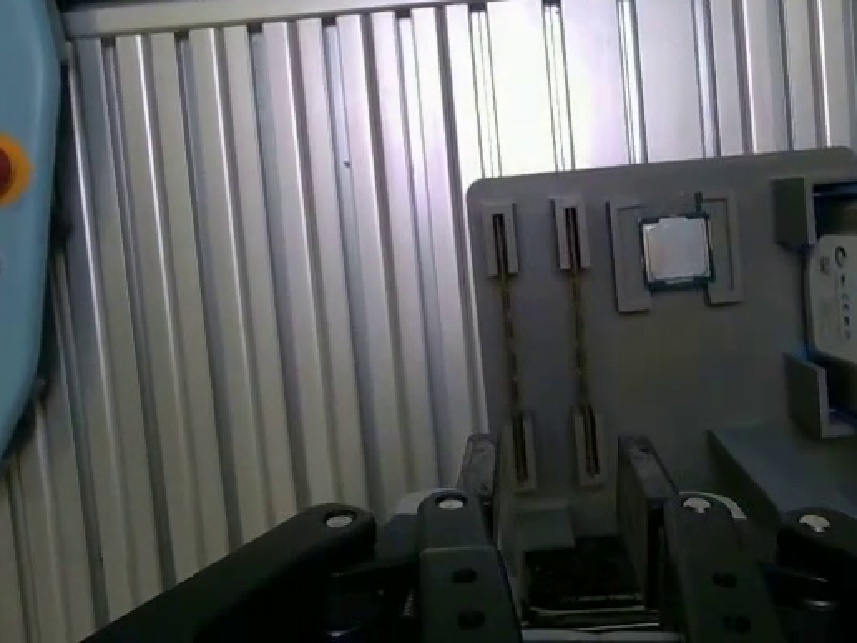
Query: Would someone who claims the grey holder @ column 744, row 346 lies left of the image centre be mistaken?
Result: yes
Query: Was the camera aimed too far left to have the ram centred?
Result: yes
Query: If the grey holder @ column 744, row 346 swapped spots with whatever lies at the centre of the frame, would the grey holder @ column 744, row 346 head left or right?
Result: left
